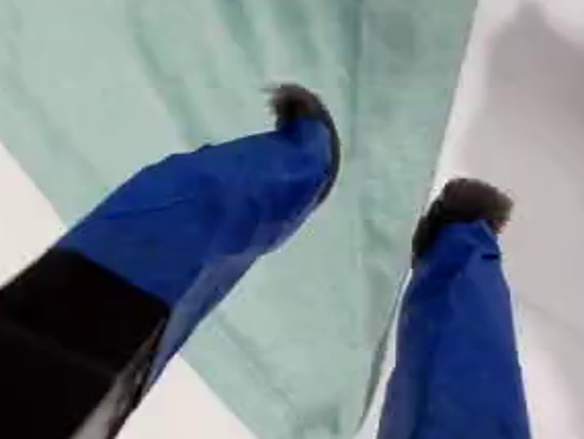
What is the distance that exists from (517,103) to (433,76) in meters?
0.025

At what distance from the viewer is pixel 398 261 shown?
292 millimetres

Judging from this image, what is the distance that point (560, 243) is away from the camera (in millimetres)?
259

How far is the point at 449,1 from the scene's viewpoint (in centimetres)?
26.2

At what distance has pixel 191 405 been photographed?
1.184ft

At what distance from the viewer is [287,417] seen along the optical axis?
335 millimetres

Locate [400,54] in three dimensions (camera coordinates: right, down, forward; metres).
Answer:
(0.029, -0.045, 0.273)

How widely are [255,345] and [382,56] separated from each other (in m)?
0.111

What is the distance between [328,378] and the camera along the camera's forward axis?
32.0 cm

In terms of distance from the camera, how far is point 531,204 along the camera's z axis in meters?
0.262

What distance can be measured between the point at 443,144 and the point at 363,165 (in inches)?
1.06

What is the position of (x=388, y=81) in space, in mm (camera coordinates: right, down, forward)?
(26, -38, 277)

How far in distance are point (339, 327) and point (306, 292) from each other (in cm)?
1.5

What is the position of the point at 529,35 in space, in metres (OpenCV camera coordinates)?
(0.060, -0.047, 0.253)

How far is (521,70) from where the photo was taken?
10.10 inches

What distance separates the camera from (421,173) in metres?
0.279
